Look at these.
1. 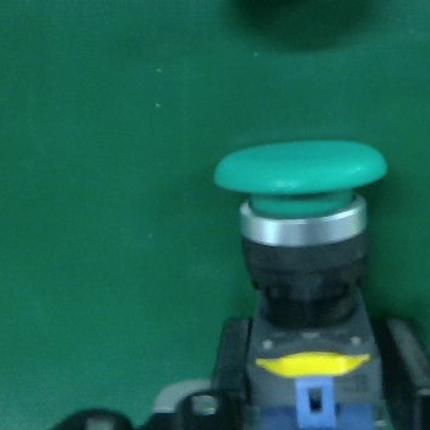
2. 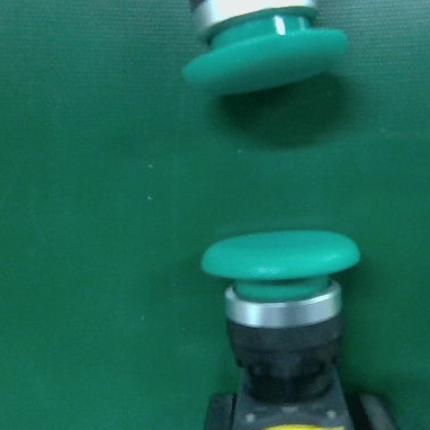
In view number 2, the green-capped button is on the right.
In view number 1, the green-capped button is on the right.
